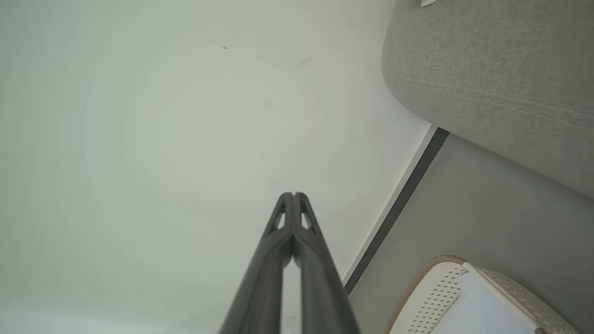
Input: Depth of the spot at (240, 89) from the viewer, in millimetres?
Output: It's about 505 millimetres away.
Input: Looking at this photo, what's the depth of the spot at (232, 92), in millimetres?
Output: Its depth is about 506 millimetres.
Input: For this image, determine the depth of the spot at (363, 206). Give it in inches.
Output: About 27.2 inches from the camera.
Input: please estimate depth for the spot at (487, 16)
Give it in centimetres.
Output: Depth: 17.7 centimetres.
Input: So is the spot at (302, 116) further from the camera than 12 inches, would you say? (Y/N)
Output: Y
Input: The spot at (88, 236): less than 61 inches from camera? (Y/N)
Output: Y
